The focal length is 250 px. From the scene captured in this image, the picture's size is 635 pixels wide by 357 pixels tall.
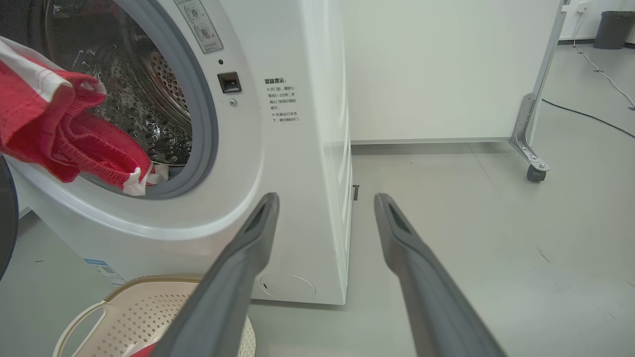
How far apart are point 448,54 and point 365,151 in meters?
0.415

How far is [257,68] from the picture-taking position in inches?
9.19

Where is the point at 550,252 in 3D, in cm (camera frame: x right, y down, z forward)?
(53.1, 16.9, 52.8)

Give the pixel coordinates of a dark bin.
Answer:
(615, 26)

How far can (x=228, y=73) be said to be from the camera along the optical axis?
255mm

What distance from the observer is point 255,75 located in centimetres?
23.7

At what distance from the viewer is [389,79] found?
2.487 ft

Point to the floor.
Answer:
(368, 231)

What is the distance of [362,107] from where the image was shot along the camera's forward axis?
81.9cm

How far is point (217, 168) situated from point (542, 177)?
884 millimetres

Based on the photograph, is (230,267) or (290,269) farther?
(290,269)

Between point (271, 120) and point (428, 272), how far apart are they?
22.4cm

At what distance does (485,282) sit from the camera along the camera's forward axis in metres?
0.493

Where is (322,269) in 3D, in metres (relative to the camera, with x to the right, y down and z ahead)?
(0.009, 0.153, 0.402)

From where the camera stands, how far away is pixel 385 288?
0.508m

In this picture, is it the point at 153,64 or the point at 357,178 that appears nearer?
the point at 153,64

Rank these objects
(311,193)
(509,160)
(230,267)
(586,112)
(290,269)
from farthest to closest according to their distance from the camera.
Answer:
(586,112) → (509,160) → (290,269) → (311,193) → (230,267)

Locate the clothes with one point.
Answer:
(59, 133)

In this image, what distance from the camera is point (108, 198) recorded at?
395mm

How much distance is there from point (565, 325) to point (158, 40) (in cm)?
74.2

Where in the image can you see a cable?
(590, 116)
